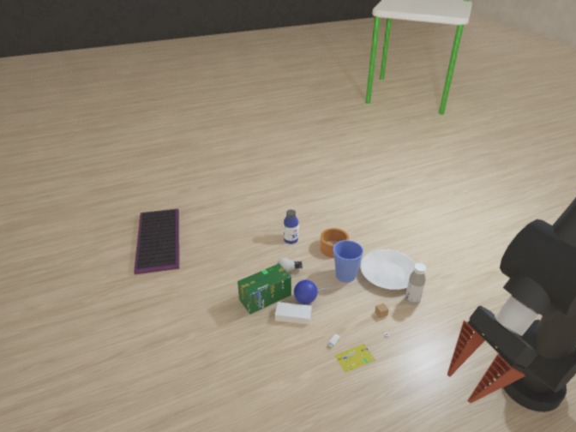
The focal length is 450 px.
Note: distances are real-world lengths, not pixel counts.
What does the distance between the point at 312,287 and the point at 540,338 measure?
54.7cm

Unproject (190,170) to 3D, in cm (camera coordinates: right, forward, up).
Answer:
(-39.1, 182.3, 18.5)

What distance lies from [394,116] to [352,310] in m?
1.32

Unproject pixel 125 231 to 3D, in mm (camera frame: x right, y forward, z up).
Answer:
(-538, 1505, -52)

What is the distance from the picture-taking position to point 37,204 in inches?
64.17

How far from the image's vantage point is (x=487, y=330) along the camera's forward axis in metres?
0.71

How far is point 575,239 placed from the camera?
0.64 metres

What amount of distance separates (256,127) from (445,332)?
1333 mm

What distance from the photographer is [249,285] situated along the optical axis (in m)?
1.20

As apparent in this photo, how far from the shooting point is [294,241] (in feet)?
4.76

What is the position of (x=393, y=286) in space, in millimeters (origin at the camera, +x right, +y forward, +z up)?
(304, 1286, -203)

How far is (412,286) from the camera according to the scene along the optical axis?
1207 millimetres

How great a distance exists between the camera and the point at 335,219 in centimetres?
156.2

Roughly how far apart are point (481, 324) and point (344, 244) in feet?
2.01

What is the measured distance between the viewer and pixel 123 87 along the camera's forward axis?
2.53m

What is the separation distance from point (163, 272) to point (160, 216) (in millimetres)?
262

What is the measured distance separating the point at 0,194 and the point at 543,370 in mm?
1806

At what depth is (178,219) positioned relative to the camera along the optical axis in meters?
1.54
